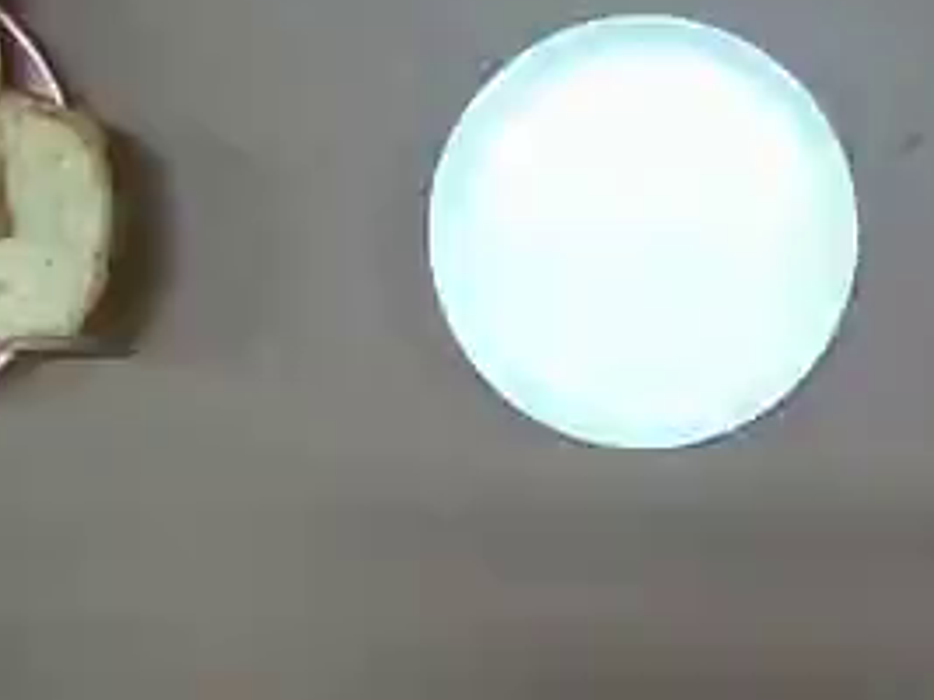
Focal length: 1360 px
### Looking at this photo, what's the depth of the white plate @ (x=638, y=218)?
Roughly 59.5 centimetres

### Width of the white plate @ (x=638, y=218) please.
Roughly 18.5 centimetres

